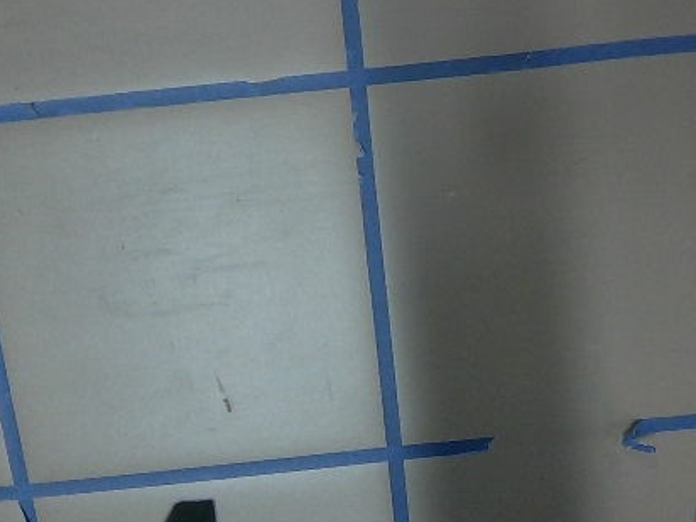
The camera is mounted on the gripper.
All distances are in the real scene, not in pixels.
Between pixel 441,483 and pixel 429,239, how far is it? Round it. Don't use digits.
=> six inches
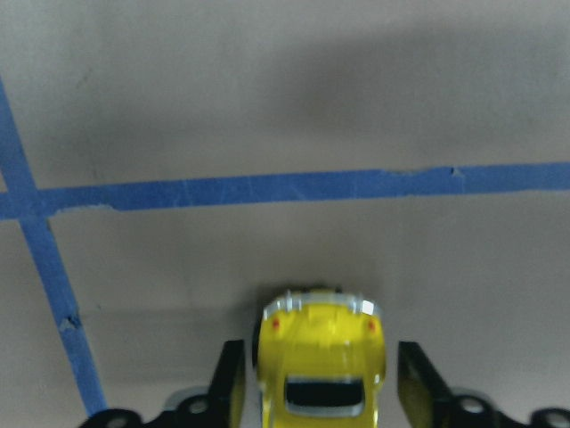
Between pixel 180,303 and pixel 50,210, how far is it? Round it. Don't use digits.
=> two inches
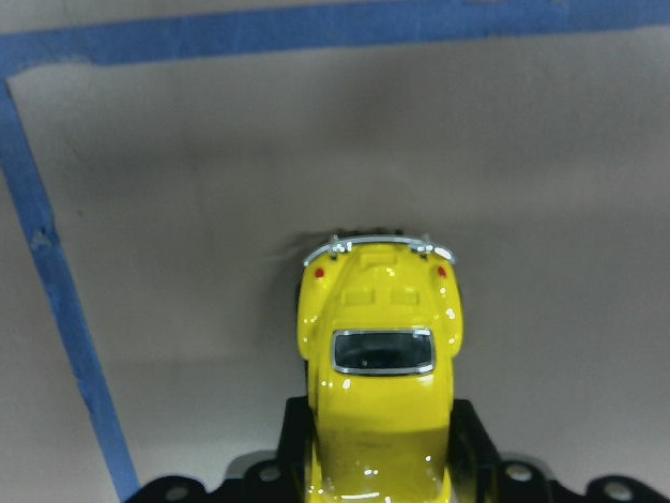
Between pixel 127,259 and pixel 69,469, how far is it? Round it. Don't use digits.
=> four inches
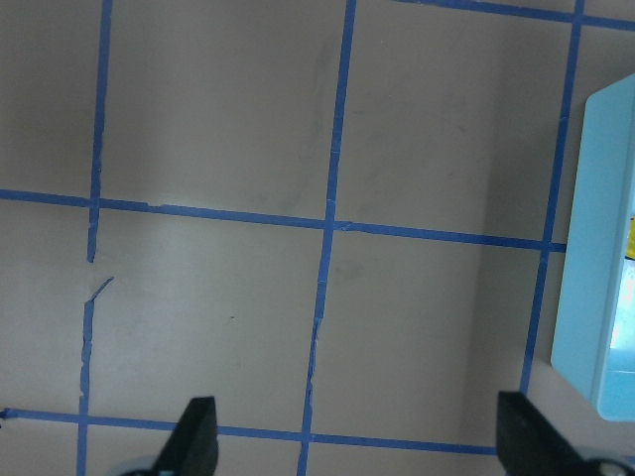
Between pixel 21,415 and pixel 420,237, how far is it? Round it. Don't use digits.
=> nineteen inches
